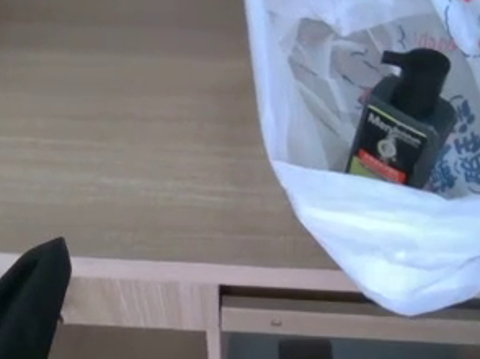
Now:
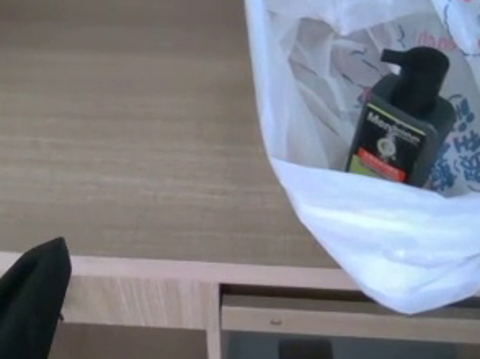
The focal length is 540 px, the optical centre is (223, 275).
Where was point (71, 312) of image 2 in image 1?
[71, 313]
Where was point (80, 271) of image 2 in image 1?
[81, 273]
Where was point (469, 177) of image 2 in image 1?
[469, 178]
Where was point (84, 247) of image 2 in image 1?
[84, 248]
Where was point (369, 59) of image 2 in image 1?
[370, 60]
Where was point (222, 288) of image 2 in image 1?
[222, 289]
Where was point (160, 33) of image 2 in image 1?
[160, 34]
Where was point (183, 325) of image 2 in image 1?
[183, 326]
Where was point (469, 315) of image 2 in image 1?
[470, 317]
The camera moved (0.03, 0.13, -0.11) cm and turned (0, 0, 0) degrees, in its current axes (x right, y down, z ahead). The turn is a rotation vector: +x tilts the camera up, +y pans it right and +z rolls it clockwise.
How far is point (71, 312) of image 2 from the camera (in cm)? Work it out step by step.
Match in image 1: (71, 313)
Lens distortion: small
With the camera's turn undone = (71, 313) rotated by (0, 0, 0) degrees = (71, 313)
Shift in y = 313 − 312 = 1 px, too small to triangulate
Depth ≈ 53.0 cm
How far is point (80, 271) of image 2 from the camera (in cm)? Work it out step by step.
Match in image 1: (81, 273)
Lens distortion: small
With the camera's turn undone = (81, 273) rotated by (0, 0, 0) degrees = (81, 273)
Shift in y = 273 − 271 = 2 px, too small to triangulate
Depth ≈ 43.7 cm
